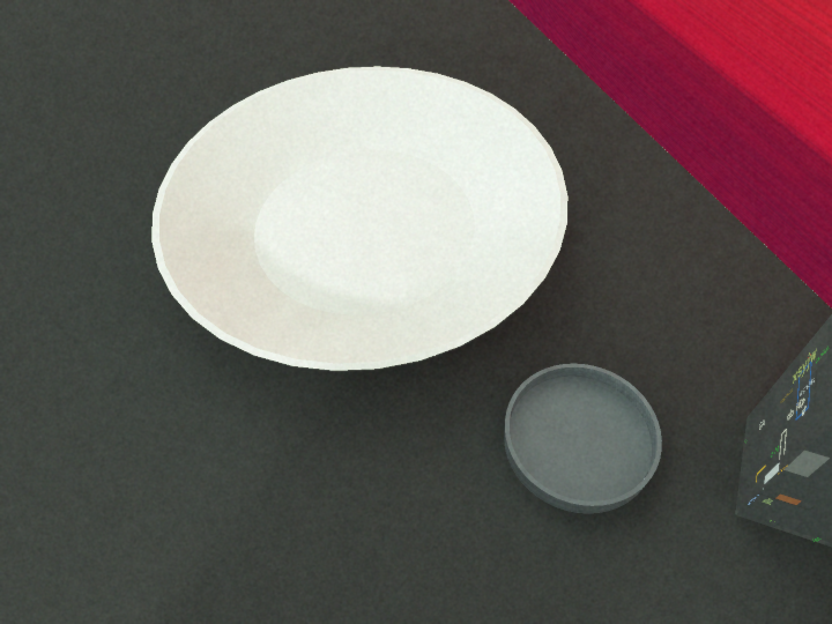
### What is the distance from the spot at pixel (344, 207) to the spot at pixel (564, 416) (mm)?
~141 millimetres

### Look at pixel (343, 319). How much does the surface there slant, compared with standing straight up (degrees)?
~67 deg

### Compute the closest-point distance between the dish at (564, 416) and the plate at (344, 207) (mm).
~24 millimetres

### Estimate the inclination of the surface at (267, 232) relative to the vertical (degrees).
~90 deg

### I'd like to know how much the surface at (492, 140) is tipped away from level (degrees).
~34 deg

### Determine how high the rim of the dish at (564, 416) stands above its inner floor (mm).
~7 millimetres

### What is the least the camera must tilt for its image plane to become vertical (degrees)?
~55 deg

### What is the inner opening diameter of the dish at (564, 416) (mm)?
~53 millimetres

